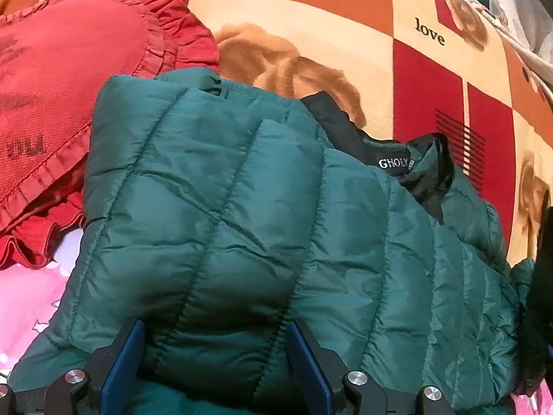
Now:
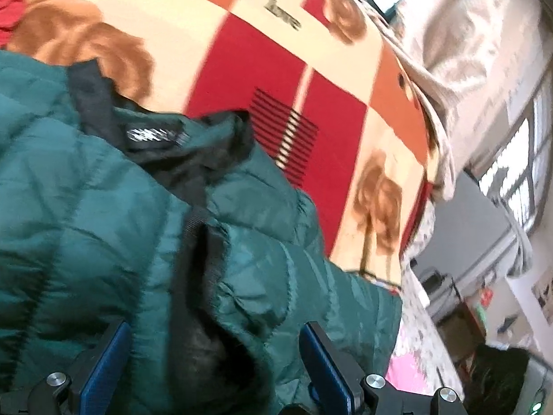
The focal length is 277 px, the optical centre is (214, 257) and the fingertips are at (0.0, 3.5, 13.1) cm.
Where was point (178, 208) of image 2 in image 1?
[435, 225]
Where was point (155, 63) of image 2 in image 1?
[360, 94]
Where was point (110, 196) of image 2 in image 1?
[403, 216]
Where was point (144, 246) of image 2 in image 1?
[429, 255]
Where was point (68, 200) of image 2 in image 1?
[384, 219]
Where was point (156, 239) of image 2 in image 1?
[433, 249]
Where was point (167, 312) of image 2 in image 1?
[449, 305]
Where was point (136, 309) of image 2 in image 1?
[432, 305]
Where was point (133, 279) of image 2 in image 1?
[430, 281]
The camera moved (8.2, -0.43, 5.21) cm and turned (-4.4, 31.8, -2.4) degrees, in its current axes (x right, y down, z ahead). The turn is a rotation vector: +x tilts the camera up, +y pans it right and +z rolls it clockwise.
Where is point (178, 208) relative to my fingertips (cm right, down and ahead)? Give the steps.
In image 1: (435, 225)
Lens distortion: too large to triangulate
Estimated depth ≈ 16.7 cm
Right of the camera = (x − centre x) × depth ÷ focal length = (178 − 214) × 16.7 ÷ 277 = -2.2 cm
Down from the camera = (y − centre y) × depth ÷ focal length = (208 − 257) × 16.7 ÷ 277 = -3.0 cm
From the fingertips = (right, down, depth) − fingertips = (-2.2, -3.0, 16.7) − (0.0, 3.5, 13.1) = (-2.2, -6.5, 3.6) cm
Between the fingers? no
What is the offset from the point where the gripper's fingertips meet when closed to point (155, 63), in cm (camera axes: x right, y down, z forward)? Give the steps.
In image 1: (360, 94)
Lens distortion: too large to triangulate
Estimated depth ≈ 21.8 cm
Right of the camera ≈ -5.8 cm
Down from the camera ≈ -19.0 cm
From the fingertips = (right, down, depth) − fingertips = (-5.8, -19.0, 21.8) − (0.0, 3.5, 13.1) = (-5.8, -22.5, 8.7) cm
Between the fingers? no
